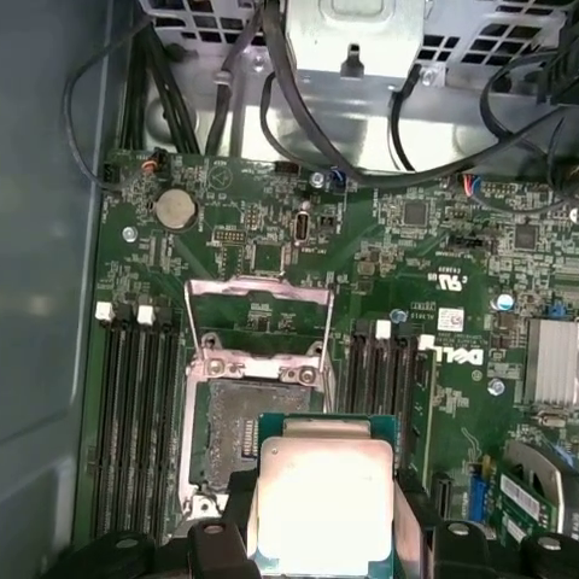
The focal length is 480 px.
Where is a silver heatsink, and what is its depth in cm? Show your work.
Pixel: (577, 363)
Opposite edges: (575, 321), (575, 407)
Apparent span = 407 - 321 = 86 px
Physical span ~ 4.3 cm
Distance from the camera = focal length * physical span / apparent span = 480 * 4.3 / 86 = 24.0 cm
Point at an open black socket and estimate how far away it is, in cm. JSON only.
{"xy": [238, 432], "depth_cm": 24.3}
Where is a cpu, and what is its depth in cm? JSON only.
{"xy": [323, 497], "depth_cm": 14.8}
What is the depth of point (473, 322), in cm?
24.6
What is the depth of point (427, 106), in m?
0.262
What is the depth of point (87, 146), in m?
0.231
